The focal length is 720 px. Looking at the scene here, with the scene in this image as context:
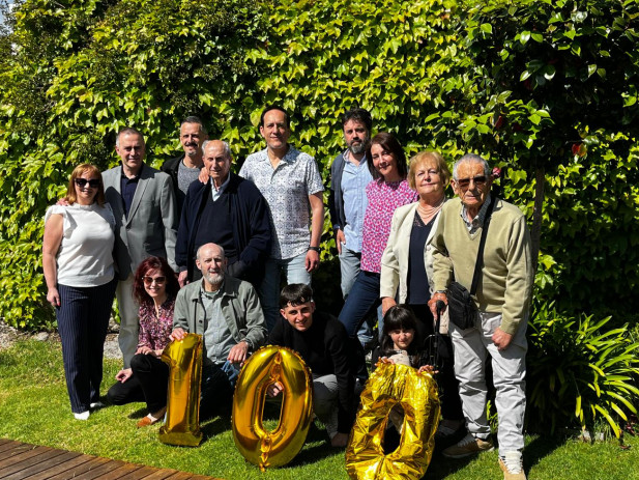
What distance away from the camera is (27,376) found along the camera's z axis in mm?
6099

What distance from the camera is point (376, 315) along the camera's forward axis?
21.2ft

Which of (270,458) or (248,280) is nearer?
(270,458)

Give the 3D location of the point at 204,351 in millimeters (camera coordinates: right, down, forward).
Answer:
(-784, 763, 4918)

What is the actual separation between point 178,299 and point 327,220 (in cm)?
181

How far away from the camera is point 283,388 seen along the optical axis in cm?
425

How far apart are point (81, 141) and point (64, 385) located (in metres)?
2.23

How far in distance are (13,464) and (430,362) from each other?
8.37ft

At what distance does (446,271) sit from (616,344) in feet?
5.00

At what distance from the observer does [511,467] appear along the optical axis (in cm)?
394

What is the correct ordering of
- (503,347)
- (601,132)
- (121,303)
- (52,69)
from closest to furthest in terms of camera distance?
(503,347)
(601,132)
(121,303)
(52,69)

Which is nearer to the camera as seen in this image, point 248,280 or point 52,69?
point 248,280

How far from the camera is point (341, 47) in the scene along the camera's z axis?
604 cm

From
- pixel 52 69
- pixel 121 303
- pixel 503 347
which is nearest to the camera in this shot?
pixel 503 347

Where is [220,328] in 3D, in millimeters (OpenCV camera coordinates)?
(-667, 591, 4839)

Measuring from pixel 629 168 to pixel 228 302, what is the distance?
319 centimetres

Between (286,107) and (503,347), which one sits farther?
(286,107)

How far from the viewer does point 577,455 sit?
14.1 ft

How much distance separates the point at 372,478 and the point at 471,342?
969mm

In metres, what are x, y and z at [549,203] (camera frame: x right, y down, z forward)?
(1.77, -0.28, 5.52)

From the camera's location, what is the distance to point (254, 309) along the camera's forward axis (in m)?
4.81

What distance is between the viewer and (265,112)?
520 cm

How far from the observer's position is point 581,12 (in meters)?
3.89
